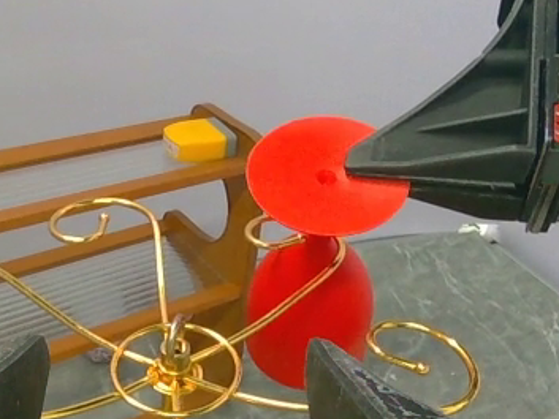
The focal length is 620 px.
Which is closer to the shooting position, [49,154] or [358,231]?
[358,231]

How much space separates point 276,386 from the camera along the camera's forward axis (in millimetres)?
695

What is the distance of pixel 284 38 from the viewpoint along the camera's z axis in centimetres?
77.7

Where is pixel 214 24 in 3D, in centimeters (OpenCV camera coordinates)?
(-7.6, -21.0, 72.8)

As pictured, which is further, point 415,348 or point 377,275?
point 377,275

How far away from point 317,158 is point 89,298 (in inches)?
14.89

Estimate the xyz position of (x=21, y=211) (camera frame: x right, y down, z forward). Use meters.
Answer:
(-0.175, 0.000, 0.405)

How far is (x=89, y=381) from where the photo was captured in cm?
65.5

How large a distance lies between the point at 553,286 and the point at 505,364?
28.7 centimetres

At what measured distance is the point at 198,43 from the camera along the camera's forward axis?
73.0cm

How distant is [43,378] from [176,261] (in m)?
0.528

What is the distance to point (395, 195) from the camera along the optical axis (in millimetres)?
289

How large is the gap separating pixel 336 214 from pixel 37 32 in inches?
19.30

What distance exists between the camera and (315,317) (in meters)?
0.353

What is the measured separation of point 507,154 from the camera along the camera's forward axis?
272 mm

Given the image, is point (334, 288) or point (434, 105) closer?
point (434, 105)

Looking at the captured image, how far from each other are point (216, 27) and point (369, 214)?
0.506 metres

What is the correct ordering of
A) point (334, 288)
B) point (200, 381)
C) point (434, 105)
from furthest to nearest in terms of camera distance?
point (334, 288) > point (434, 105) > point (200, 381)

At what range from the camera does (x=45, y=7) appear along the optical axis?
63.4 cm

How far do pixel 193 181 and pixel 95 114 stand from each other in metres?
0.288

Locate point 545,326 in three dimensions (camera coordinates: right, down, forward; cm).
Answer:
(35.9, 16.1, 87.5)

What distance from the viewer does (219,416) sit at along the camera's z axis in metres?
0.644

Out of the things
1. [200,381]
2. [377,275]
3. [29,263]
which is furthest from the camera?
[377,275]
